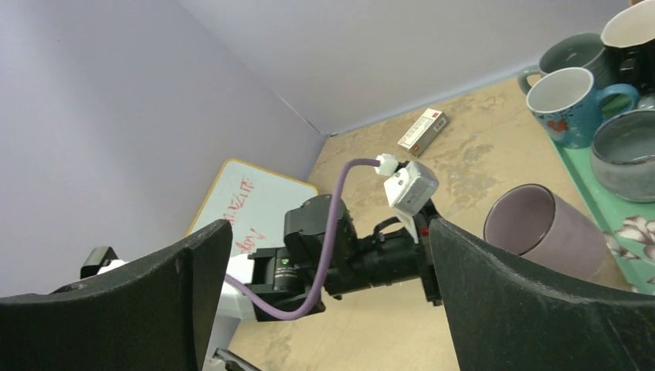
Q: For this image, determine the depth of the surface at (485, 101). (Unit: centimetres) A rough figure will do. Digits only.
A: 71
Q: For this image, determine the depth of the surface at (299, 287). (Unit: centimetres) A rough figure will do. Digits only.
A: 37
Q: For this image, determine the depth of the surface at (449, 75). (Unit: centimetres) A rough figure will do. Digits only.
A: 78
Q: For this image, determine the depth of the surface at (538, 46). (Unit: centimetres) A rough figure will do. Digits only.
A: 65
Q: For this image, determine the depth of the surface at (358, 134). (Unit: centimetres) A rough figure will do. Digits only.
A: 102
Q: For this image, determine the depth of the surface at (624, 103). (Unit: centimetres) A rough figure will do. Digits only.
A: 42
